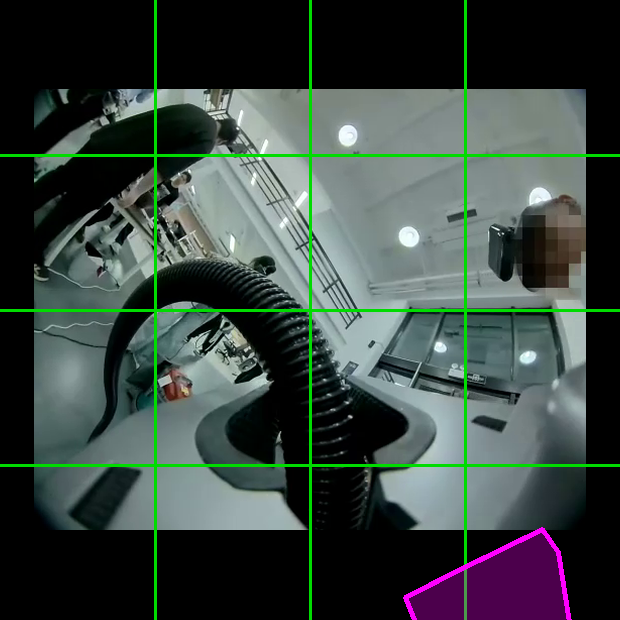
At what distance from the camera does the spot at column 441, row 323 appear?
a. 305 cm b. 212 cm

a

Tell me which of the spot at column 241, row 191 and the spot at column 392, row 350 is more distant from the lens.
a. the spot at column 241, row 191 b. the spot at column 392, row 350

b

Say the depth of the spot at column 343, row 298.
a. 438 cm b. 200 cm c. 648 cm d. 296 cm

a

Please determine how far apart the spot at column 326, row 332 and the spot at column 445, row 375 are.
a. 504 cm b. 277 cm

b

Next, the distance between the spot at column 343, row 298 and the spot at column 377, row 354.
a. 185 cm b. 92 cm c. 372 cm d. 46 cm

a

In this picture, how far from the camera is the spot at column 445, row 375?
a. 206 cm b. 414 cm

a

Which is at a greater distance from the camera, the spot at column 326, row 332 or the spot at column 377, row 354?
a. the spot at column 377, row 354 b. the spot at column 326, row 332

b

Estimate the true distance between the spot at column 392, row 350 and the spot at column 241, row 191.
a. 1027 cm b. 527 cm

b

